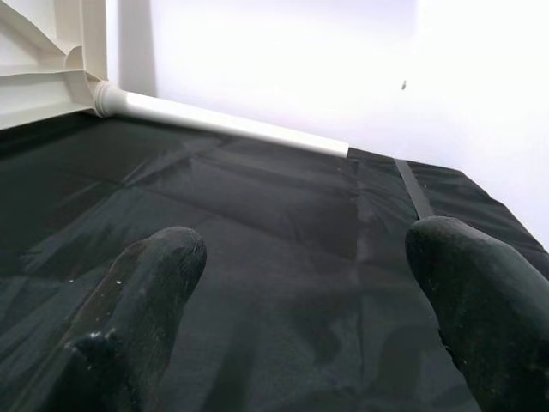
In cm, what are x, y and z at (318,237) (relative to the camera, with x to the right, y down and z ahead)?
(3.9, 3.1, 29.8)

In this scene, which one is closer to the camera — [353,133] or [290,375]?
[290,375]

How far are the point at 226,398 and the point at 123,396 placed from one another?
0.105m

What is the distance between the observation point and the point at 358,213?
35.8cm

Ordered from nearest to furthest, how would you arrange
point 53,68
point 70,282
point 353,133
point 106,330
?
point 106,330
point 70,282
point 53,68
point 353,133

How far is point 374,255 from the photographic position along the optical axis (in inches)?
11.10

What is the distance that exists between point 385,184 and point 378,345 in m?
0.292

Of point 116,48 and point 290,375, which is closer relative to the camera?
point 290,375

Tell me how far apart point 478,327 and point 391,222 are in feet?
0.953

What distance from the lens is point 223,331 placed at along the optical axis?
18.7cm

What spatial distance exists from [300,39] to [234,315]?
0.435 meters

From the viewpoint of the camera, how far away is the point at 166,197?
0.328 meters

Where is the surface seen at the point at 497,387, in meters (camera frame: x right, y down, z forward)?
(0.042, 0.035, 0.064)

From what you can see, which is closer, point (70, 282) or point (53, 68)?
point (70, 282)

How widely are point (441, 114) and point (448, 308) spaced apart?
488 millimetres

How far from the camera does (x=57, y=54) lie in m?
0.436

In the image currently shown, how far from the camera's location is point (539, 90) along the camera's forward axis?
0.464 meters

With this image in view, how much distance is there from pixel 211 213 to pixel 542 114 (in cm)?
47.2

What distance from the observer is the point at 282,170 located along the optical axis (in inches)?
17.36

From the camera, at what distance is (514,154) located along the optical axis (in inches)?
19.36

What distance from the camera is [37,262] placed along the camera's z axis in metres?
0.216

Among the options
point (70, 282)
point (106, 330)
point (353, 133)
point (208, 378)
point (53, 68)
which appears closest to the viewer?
point (106, 330)

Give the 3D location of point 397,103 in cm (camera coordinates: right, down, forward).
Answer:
(18.3, -14.3, 50.5)
